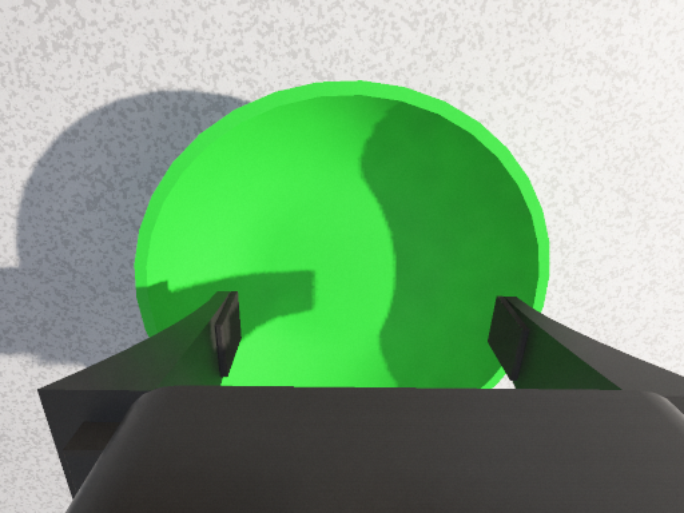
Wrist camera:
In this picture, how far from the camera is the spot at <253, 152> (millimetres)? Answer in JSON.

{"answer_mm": 108}

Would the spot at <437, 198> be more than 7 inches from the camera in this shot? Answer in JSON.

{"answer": false}

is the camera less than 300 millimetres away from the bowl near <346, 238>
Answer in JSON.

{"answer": true}

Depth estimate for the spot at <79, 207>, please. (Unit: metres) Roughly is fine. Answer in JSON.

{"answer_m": 0.13}

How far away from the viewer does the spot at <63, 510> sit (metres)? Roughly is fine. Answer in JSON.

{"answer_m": 0.18}

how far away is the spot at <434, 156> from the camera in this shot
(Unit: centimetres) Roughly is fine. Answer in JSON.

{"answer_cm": 11}

